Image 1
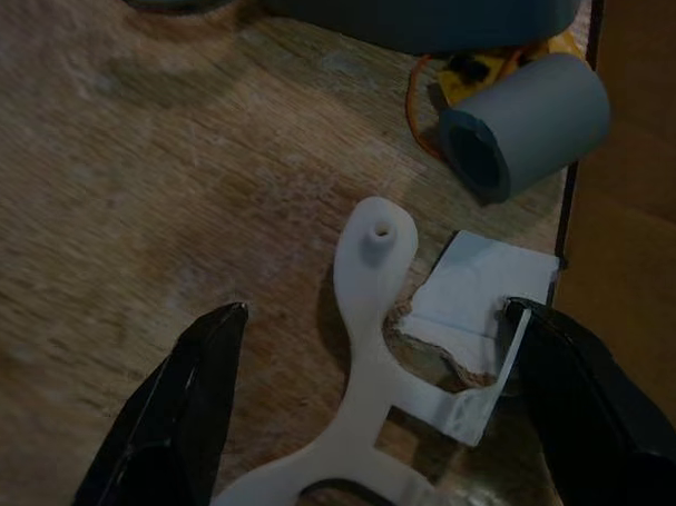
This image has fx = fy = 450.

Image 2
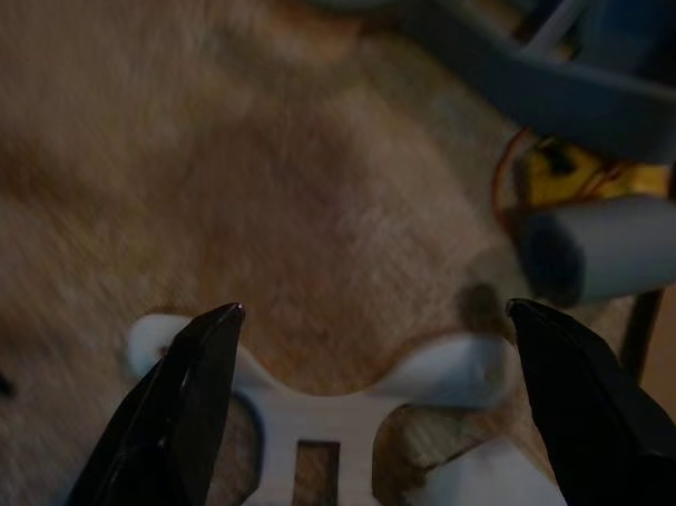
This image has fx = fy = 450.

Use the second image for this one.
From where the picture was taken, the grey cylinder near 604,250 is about 11.1 cm away.
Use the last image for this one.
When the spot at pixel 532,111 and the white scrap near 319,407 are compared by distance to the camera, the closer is the white scrap near 319,407.
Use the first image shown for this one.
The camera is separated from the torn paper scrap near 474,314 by 11.1 cm.
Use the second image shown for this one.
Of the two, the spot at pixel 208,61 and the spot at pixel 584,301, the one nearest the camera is the spot at pixel 584,301.
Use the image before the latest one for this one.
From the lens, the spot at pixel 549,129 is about 10.1 cm away.
